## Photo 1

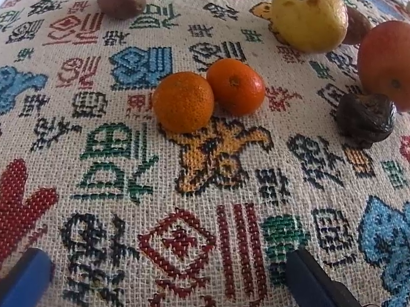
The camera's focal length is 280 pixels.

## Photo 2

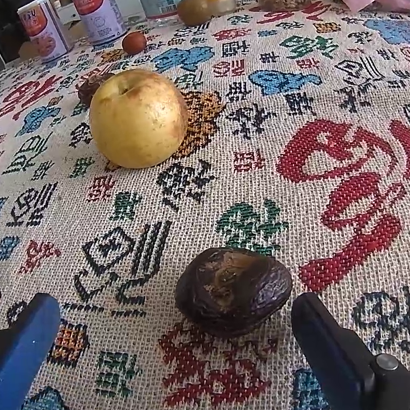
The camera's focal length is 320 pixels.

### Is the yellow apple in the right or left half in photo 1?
Right.

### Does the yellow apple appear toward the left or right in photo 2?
Left.

